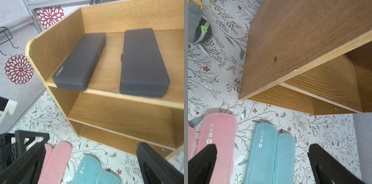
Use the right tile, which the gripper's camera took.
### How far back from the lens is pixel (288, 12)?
16 centimetres or so.

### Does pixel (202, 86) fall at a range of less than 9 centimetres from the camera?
Nope.

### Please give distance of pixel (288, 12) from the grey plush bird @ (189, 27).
Around 19 centimetres, point to point.

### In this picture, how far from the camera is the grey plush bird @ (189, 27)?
Somewhere near 18 centimetres.

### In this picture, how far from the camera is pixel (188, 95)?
Maybe 20 centimetres.

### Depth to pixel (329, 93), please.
About 23 centimetres.

